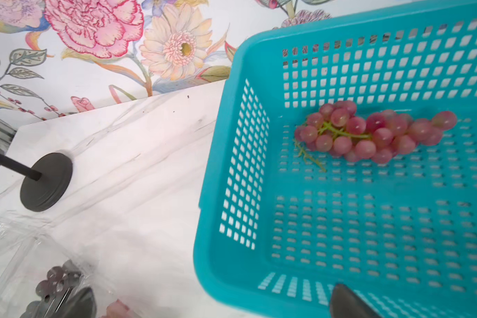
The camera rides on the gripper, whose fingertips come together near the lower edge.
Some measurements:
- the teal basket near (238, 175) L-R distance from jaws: right 2.8 centimeters
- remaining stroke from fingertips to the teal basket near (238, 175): 14.7 centimeters
